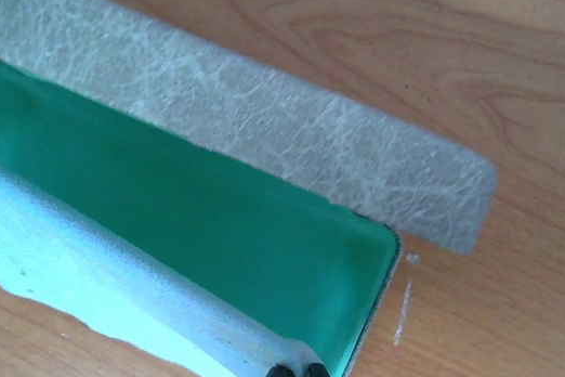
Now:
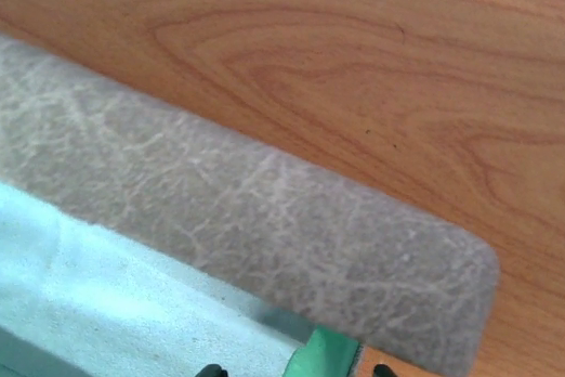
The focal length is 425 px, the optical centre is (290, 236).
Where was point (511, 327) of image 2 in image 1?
[521, 254]
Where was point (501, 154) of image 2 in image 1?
[518, 109]
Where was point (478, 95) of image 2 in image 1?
[500, 60]
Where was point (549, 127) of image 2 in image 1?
[558, 88]
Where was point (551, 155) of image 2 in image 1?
[559, 112]
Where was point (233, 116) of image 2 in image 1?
[295, 69]
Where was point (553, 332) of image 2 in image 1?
[557, 260]
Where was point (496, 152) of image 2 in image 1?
[513, 107]
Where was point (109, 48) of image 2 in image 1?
[195, 9]
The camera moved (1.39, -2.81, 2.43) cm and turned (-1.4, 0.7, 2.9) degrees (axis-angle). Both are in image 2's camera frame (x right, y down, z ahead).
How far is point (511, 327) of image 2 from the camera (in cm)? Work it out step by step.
Match in image 1: (521, 254)
Lens distortion: small
With the camera's turn undone = (521, 254) rotated by (1.4, -0.7, -2.9) degrees = (515, 232)
Parallax in y = 232 - 327 = -95 px
Pixels from centre = 232 - 236 = -4 px
Depth = (focal length * move down - pixels from centre * move ahead) / parallax = (425 * (-2.81) - (-4) * 2.43) / (-95) = (-1194.25 - (-9.72)) / (-95) = -1184.53 / (-95) = 12.5 cm
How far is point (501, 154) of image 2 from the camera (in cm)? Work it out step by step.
Match in image 1: (518, 109)
Lens distortion: small
With the camera's turn undone = (518, 109) rotated by (1.4, -0.7, -2.9) degrees = (506, 87)
Parallax in y = 87 - 154 = -67 px
Pixels from centre = 87 - 236 = -149 px
Depth = (focal length * move down - pixels from centre * move ahead) / parallax = (425 * (-2.81) - (-149) * 2.43) / (-67) = (-1194.25 - (-362.07)) / (-67) = -832.18 / (-67) = 12.4 cm
